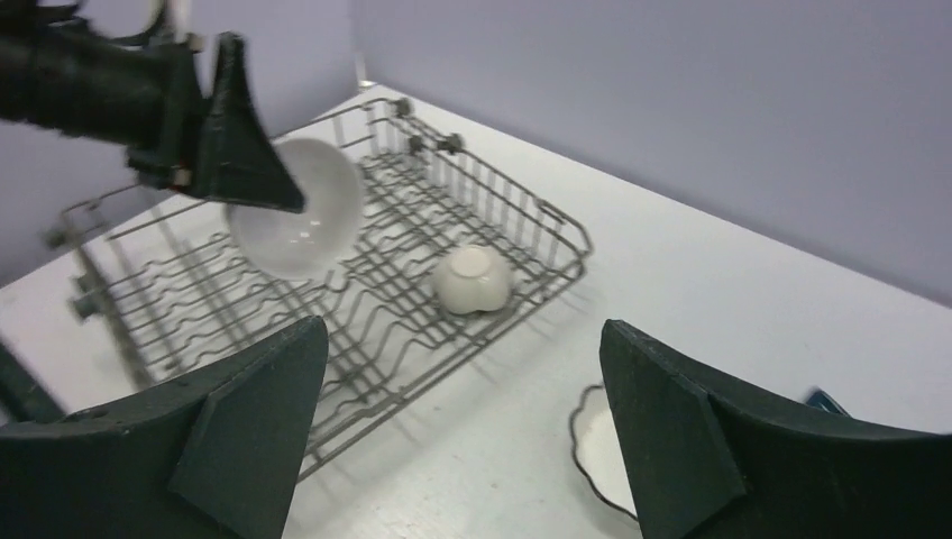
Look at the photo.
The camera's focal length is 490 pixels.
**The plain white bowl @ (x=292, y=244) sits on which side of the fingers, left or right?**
left

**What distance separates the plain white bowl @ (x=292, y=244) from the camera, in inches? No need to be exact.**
approximately 15 inches

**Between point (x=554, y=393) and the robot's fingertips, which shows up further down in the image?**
point (x=554, y=393)

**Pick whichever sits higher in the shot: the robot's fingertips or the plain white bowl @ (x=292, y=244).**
the plain white bowl @ (x=292, y=244)

